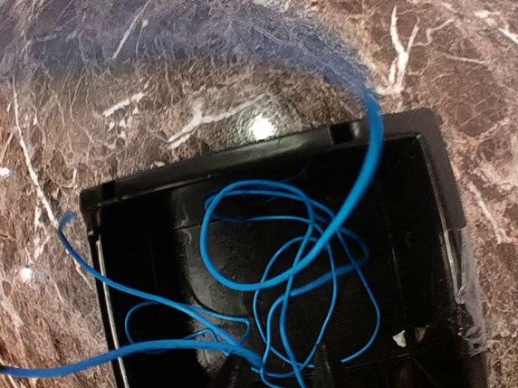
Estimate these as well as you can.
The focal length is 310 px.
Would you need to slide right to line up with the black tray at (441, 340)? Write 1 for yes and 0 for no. 1
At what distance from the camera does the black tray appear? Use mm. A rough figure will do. Maybe 100 mm.
